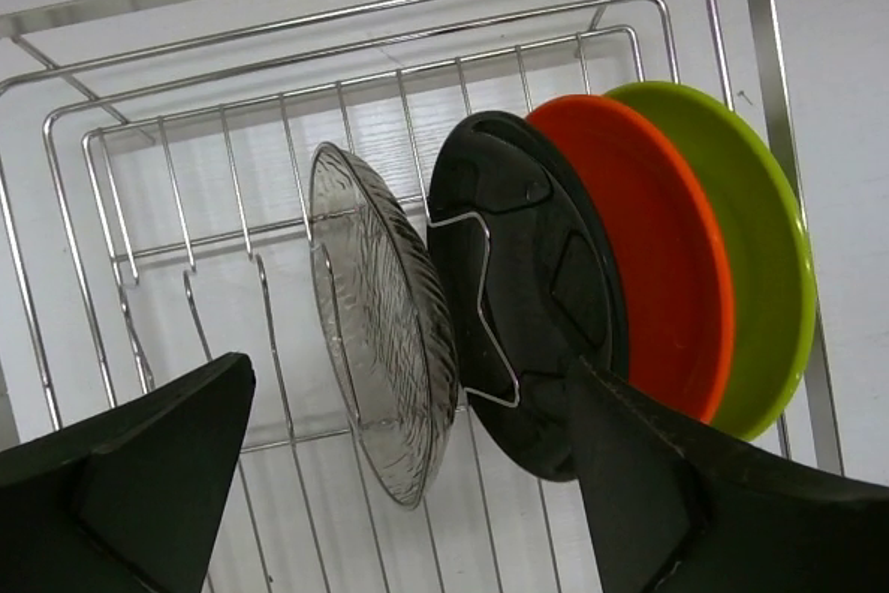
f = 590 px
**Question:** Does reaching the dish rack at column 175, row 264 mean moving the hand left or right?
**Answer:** Left.

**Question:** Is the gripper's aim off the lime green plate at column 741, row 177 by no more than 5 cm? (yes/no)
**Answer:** No.

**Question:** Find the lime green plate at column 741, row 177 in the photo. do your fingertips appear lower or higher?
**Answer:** Lower.

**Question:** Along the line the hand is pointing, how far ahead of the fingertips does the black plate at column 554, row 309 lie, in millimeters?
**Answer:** 49 mm.

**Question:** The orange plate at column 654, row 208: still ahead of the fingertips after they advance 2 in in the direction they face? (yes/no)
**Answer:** Yes.

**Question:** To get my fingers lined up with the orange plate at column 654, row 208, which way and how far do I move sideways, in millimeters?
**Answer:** 83 mm to the right.

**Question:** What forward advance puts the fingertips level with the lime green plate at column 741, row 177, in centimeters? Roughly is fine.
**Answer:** 7 cm.

